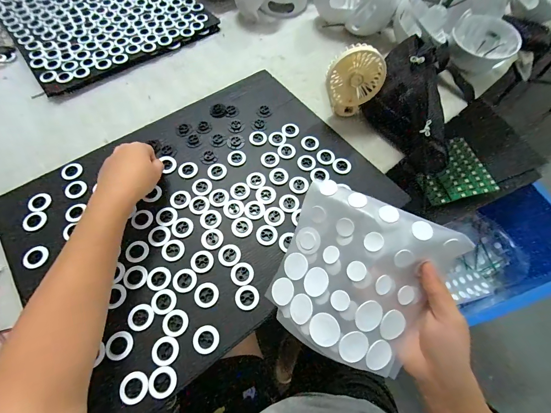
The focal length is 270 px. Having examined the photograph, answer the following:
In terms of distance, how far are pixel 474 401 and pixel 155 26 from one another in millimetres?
760

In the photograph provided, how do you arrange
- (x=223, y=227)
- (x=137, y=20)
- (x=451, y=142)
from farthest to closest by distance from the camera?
(x=451, y=142) > (x=137, y=20) > (x=223, y=227)

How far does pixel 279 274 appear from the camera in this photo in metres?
0.304

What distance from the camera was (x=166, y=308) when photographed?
0.324 metres

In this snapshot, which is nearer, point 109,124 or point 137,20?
point 109,124

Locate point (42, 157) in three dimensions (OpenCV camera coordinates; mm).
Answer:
(-361, -76, 423)

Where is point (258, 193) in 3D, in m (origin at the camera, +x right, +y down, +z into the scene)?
(-0.024, -0.018, 0.395)

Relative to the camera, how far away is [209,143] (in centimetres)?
43.7

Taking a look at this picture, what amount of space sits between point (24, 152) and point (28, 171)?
0.126 feet

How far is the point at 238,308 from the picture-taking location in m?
0.326

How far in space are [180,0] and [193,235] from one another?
552 mm

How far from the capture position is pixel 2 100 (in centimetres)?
47.9

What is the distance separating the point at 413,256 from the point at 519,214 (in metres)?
0.691

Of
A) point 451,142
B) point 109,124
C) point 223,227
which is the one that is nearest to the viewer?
point 223,227

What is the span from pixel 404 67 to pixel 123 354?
1.772 feet

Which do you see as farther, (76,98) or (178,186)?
(76,98)

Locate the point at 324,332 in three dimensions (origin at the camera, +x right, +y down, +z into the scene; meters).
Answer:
(0.045, 0.116, 0.253)

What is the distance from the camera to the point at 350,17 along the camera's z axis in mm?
533

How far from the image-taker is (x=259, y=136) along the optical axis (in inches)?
17.49

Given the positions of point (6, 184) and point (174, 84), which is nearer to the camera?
point (6, 184)

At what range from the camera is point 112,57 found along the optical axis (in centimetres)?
51.0

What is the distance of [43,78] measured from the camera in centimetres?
47.8

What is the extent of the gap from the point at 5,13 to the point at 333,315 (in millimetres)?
847
